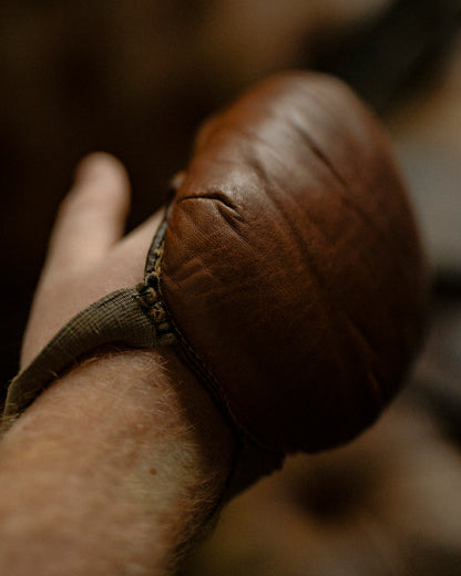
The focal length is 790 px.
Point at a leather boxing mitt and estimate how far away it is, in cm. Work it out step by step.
Pixel: (274, 273)
Edges: (234, 485), (357, 100)
Apparent size = √((357 - 234)² + (485 - 100)²) = 404 px
Real size ≈ 19.0 cm
Distance from the camera = focal length × real size / apparent size = 790 × 19.0 / 404 = 37.2 cm
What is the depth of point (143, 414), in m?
0.34
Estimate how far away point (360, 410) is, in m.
0.40
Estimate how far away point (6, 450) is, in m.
0.33
